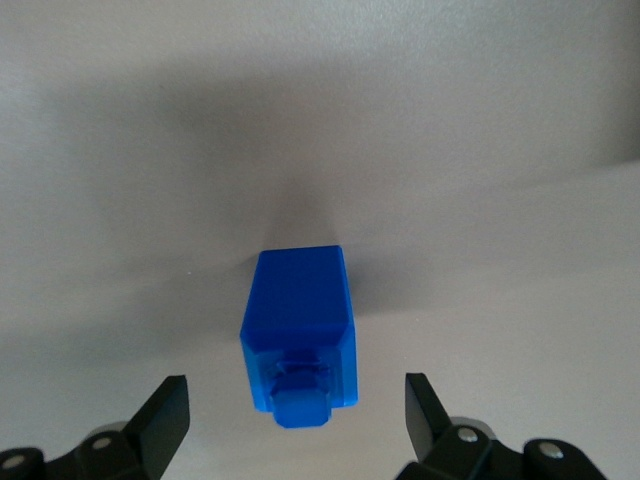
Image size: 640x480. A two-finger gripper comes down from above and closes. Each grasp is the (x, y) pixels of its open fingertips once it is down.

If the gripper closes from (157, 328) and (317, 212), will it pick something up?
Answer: No

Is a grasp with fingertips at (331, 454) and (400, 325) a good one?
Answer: No

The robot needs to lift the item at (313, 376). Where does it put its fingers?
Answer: [[225, 350], [379, 337]]

